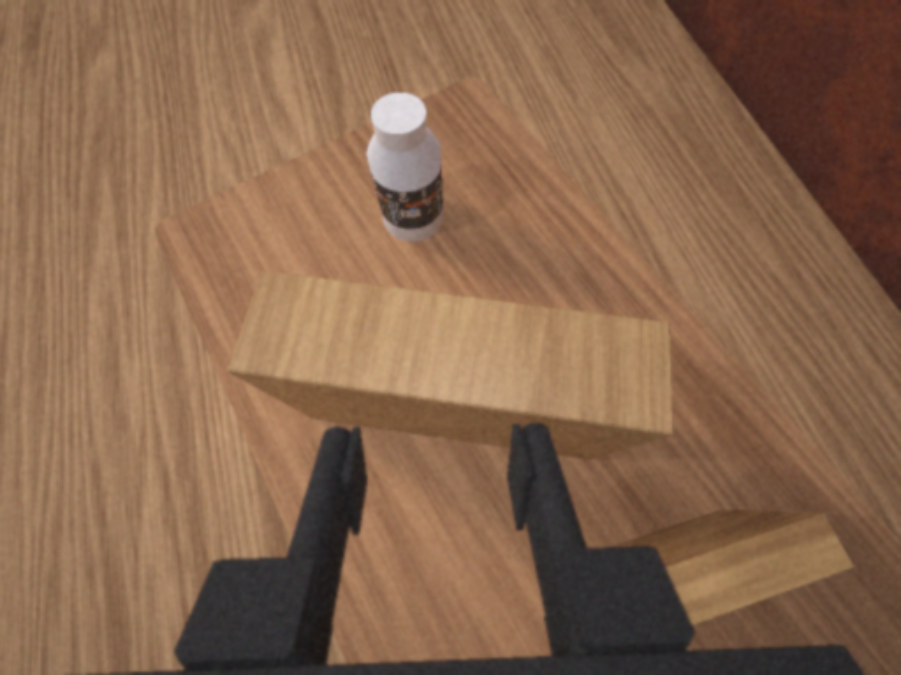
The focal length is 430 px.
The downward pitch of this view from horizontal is 69°.
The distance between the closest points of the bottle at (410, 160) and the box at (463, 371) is 9.1cm.
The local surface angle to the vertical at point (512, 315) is 90°.
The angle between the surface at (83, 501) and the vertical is 90°.
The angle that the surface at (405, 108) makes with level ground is 0°.
